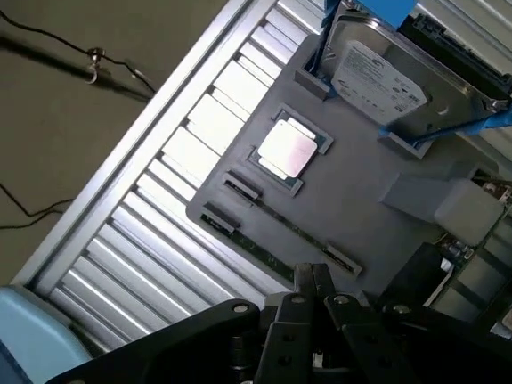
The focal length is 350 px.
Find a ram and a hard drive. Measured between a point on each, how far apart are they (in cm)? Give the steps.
Ram: pixel (293, 229), depth ≈ 32.3 cm
Hard drive: pixel (393, 72), depth ≈ 20.7 cm
Offset across the image ≈ 12.4 cm
Depth offset = 32.3 − 20.7 = 11.6 cm
Total distance = √(offset across the image² + depth offset²) = √(12.4² + 11.6²) = 17.0 cm
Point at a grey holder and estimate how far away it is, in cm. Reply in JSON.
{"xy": [356, 183], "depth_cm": 32.3}
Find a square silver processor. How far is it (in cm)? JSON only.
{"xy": [287, 148], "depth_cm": 30.9}
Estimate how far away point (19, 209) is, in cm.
119.3
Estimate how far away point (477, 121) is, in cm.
19.8
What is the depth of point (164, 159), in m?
0.336
